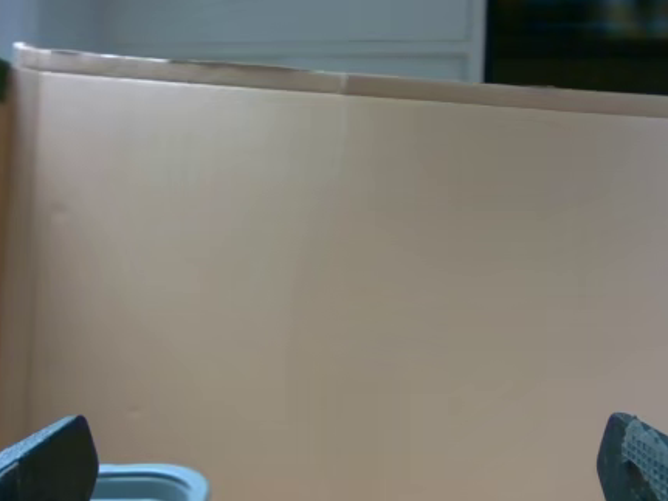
### How far into the scene is the spot at pixel x=58, y=152, counting from the camera, in m? No need to be exact.
0.8

### Is the spot at pixel x=519, y=31 more than 1 metre from where the picture was taken? Write 1 for yes and 0 for no.
1

### Please tell me the depth of the spot at pixel x=352, y=44 as seen from the camera. Answer in m. No need to be exact.
2.5

### Compare the depth of the spot at pixel x=89, y=253 and the spot at pixel x=92, y=25; which is closer to the camera?
spot at pixel x=89, y=253

### Where along the depth axis is the spot at pixel x=214, y=355, counting from the camera, in m? No need to be exact.
0.8

